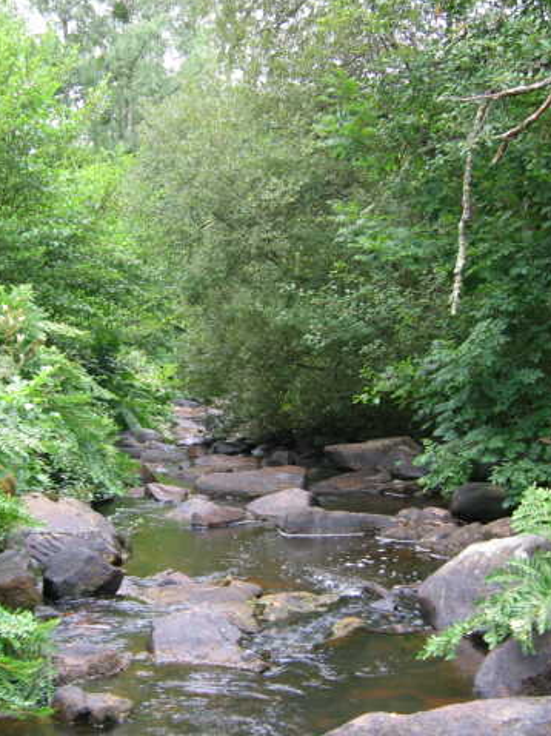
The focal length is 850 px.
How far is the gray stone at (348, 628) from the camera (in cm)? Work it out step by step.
Edge pixels: (328, 638), (365, 624)
Physical size ≈ 29.9 cm
Size in the image = √((365 − 328)² + (638 − 624)²) = 40 px
Depth = focal length × physical size / size in the image = 850 × 29.9 / 40 = 635.4 cm
